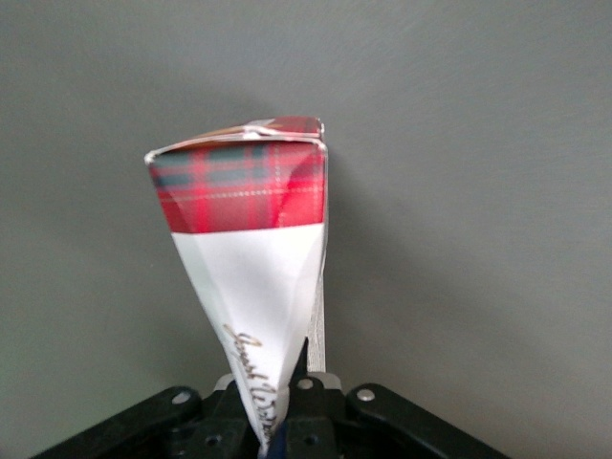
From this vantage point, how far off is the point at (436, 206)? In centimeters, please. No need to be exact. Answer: 21cm
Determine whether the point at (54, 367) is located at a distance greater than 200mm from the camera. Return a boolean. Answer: True
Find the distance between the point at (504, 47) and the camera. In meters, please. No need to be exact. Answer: 0.18m
